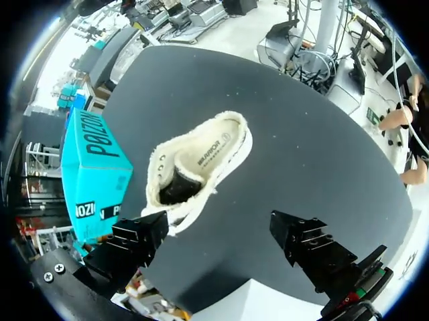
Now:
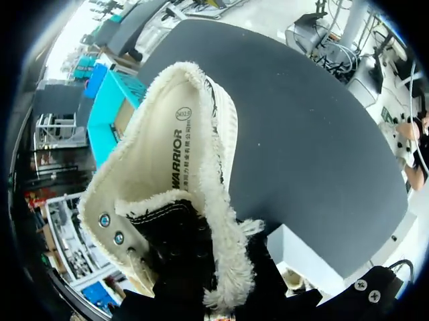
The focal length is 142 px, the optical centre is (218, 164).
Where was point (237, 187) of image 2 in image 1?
[189, 241]
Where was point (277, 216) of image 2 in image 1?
[240, 270]
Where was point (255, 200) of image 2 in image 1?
[211, 254]
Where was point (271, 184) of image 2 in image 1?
[226, 239]
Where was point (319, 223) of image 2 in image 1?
[296, 273]
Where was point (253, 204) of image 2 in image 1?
[209, 258]
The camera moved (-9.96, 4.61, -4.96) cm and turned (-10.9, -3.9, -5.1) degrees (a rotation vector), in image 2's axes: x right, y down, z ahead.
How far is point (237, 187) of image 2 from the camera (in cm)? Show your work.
Same point in image 1: (189, 241)
Lens distortion: too large to triangulate
Estimated depth ≈ 34.1 cm
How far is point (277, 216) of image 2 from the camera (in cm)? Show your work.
Same point in image 1: (240, 270)
Lens distortion: too large to triangulate
Estimated depth ≈ 30.6 cm
